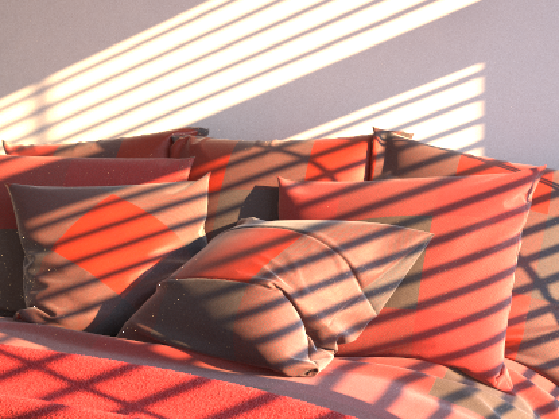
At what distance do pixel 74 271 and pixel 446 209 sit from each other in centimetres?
101

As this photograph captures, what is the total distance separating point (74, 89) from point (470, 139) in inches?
55.4

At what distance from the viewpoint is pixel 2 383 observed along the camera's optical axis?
239 centimetres

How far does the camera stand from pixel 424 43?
3757 millimetres

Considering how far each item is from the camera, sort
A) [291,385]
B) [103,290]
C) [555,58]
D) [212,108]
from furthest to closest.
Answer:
[212,108]
[555,58]
[103,290]
[291,385]

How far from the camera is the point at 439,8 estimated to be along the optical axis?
3.73 meters

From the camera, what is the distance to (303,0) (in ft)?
12.7

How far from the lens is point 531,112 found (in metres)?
3.67

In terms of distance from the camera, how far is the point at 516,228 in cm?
314

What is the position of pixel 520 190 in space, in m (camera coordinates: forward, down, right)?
(3.18, -0.05, 0.61)

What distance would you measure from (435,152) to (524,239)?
15.5 inches

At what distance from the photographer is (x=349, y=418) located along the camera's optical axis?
7.40ft

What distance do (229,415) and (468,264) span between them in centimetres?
101

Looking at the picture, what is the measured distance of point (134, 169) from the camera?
12.0 feet

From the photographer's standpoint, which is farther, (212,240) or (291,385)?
(212,240)

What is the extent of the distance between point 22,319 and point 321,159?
1.02m

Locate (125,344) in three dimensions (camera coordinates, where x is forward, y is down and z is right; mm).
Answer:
(3001, 341, -387)

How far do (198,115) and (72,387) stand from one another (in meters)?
1.84

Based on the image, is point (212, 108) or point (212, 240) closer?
point (212, 240)

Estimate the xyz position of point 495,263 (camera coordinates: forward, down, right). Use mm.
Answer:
(3079, 133, 530)

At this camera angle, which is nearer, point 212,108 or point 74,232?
point 74,232

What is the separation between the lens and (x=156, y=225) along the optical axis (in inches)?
134

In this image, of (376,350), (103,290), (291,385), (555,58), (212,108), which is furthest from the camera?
(212,108)
